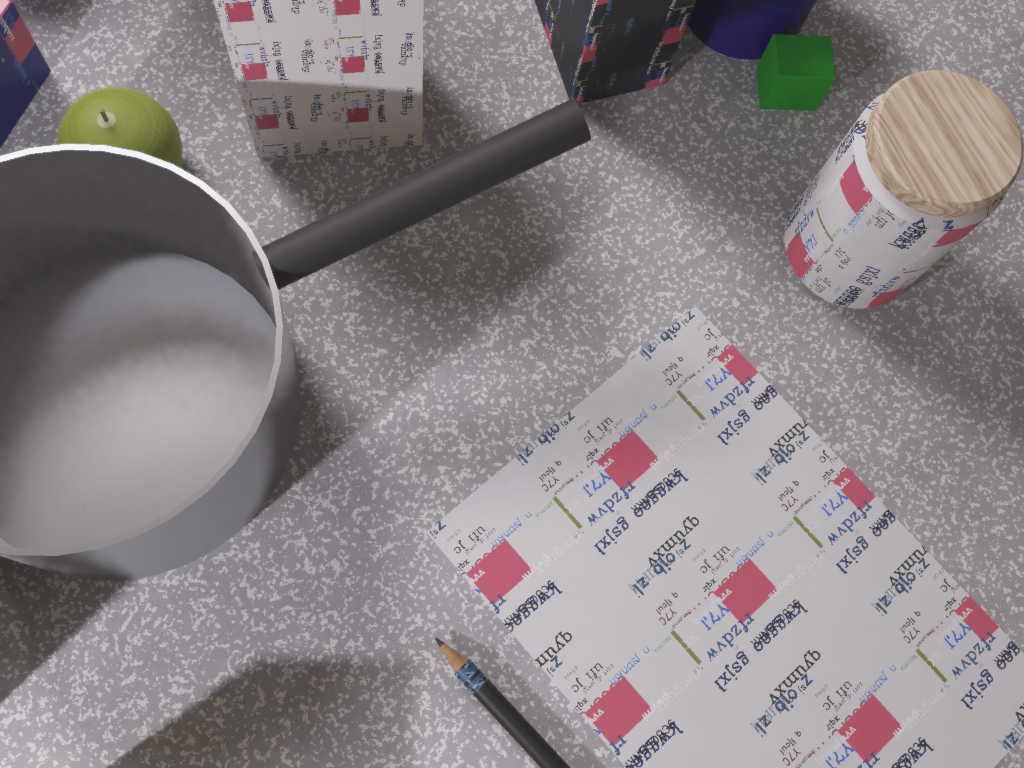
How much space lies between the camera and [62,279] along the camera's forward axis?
2.086 ft

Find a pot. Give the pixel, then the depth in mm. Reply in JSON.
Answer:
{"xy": [170, 343], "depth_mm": 630}

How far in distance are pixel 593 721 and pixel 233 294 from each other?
31.2cm

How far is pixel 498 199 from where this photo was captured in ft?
2.22

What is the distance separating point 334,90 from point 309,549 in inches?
9.92

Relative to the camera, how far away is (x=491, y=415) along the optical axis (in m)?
0.64

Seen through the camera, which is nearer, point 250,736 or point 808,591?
point 250,736

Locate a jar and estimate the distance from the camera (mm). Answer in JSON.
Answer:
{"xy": [903, 188], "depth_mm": 547}

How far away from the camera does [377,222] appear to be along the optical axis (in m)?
0.53

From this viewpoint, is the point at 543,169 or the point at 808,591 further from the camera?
the point at 543,169

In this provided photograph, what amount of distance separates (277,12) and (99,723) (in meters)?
0.37

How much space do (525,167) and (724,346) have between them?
18.9 centimetres

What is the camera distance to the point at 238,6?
531 millimetres

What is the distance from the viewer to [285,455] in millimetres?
604

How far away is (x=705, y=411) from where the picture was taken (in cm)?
64.8

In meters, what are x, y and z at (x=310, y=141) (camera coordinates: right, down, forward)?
(-0.120, -0.144, 0.661)

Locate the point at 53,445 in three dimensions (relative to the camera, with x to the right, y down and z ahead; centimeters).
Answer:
(-25.0, 3.4, 60.8)

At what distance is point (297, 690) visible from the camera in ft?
1.92

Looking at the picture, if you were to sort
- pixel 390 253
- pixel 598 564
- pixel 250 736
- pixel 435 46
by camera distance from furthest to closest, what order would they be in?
pixel 435 46 > pixel 390 253 > pixel 598 564 > pixel 250 736
